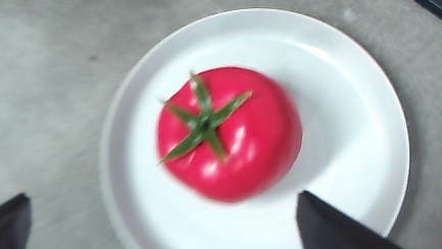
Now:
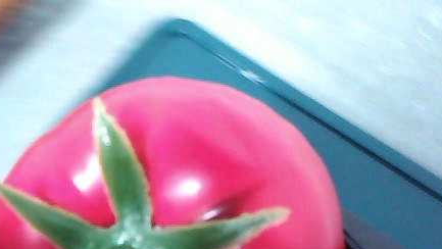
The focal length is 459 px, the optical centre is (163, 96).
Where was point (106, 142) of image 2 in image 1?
moved
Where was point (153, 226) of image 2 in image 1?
moved
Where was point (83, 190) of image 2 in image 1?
moved
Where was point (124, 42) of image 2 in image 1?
out of view
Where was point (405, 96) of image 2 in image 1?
out of view
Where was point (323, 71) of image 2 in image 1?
out of view
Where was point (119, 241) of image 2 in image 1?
moved
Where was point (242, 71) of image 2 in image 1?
out of view
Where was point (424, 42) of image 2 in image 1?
out of view
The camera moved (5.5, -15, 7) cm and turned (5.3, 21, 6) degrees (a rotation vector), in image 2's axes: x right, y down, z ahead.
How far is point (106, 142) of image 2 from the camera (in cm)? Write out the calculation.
Same point in image 1: it moved, so can't triangulate
Depth by eye ~ 8.0 cm
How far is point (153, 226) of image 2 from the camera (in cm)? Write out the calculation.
Same point in image 1: it moved, so can't triangulate
Depth by eye ~ 7.7 cm
